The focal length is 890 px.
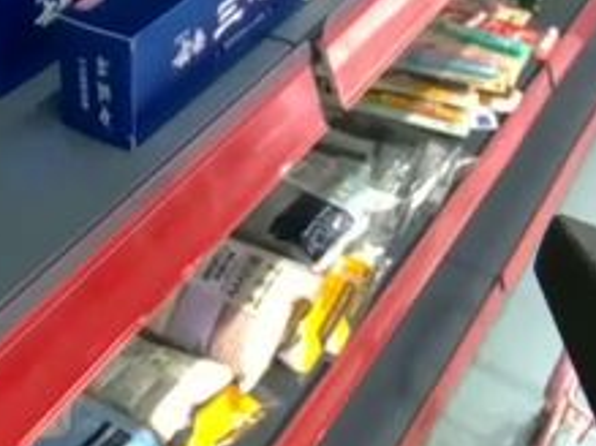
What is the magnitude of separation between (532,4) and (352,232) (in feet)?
2.442

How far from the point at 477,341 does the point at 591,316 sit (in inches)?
55.97

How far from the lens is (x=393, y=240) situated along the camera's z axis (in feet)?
3.295

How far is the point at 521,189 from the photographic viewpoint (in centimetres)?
177.8

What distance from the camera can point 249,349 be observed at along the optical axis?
2.669 feet

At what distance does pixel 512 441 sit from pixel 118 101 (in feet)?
4.094

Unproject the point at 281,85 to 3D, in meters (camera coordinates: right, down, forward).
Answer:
(-0.010, -0.066, 0.448)

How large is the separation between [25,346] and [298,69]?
22.0 centimetres

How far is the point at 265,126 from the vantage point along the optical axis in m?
0.433

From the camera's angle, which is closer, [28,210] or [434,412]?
[28,210]

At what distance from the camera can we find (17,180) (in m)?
0.359

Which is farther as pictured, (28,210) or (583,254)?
(28,210)

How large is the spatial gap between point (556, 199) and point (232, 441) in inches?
45.87

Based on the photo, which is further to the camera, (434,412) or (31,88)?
(434,412)

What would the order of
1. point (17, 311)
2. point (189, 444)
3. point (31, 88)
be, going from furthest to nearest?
point (189, 444) > point (31, 88) > point (17, 311)

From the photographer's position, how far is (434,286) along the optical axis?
1.549m

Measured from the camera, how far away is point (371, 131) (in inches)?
42.97

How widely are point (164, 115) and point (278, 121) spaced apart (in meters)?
0.069

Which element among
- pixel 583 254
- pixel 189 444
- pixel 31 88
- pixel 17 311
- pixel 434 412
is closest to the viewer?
pixel 583 254

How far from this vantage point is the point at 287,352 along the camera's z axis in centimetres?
85.1

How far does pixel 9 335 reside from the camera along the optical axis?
29.5 centimetres

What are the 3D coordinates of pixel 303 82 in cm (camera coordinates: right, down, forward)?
(0.1, -7.0, 46.5)

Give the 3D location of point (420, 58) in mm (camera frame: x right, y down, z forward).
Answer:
(156, -217, 1263)
